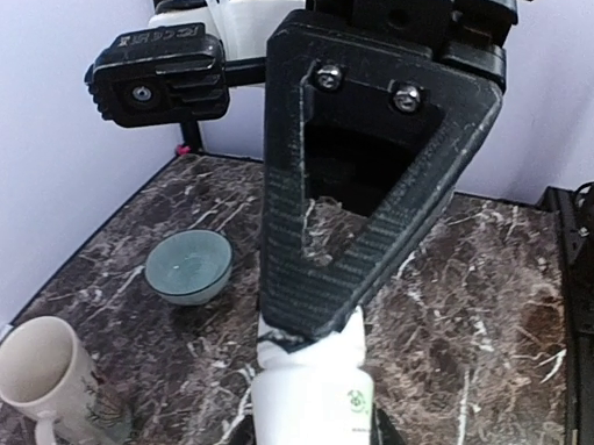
which one is more distant the point at x=470, y=11 or the point at x=117, y=324 The point at x=117, y=324
the depth at the point at x=302, y=225? Measure in centimeters. No need to be exact. Don't use digits. Nine centimetres
Estimate depth: the point at x=197, y=304. Measure in centimeters. No need to be exact. Don't use digits. Forty-nine centimetres
camera to the point at x=233, y=238 longer than camera to the point at x=421, y=21? Yep
